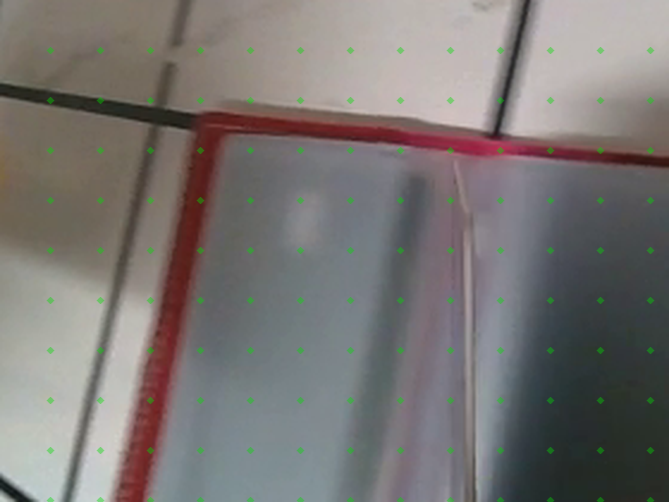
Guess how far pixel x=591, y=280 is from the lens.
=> 13.8 cm
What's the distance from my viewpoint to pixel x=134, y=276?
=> 22.7 cm
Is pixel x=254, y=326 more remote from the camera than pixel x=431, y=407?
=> Yep
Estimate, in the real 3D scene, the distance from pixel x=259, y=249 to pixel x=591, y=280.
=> 7.8 cm
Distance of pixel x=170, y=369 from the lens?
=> 20.8 cm
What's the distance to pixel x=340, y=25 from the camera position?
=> 18.9 cm
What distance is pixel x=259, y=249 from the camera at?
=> 19.5 cm
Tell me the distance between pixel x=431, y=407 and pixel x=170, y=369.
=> 7.2 cm
